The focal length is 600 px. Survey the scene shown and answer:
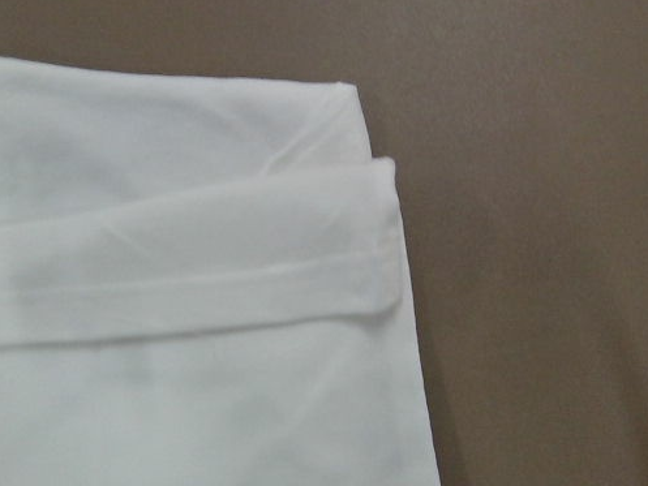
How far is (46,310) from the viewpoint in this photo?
0.818 feet

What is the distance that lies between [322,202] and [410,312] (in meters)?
0.055

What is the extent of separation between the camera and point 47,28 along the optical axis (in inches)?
10.74

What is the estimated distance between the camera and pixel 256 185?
0.812 feet

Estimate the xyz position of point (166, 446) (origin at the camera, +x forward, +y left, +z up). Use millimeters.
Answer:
(234, 62, -80)

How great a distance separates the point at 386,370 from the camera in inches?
9.09

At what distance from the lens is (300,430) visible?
229mm

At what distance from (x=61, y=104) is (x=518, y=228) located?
201 mm

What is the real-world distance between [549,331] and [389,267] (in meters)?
0.063

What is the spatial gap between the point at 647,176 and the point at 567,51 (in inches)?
2.25

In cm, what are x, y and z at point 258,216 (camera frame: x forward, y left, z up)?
(24.5, 2.7, 1.1)

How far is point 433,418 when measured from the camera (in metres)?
0.228

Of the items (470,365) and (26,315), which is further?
(26,315)

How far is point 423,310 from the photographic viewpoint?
23.5 centimetres

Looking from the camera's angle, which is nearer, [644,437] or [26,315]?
[644,437]

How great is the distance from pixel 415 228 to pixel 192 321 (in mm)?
97

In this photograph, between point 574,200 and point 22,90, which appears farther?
point 22,90

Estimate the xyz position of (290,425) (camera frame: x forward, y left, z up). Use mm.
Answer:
(230, 13, -70)

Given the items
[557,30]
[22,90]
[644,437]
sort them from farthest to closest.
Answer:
1. [22,90]
2. [557,30]
3. [644,437]

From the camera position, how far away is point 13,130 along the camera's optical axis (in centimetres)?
26.3

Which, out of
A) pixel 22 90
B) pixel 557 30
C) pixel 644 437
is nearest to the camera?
pixel 644 437

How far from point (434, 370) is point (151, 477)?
118mm

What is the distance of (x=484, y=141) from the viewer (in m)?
0.242
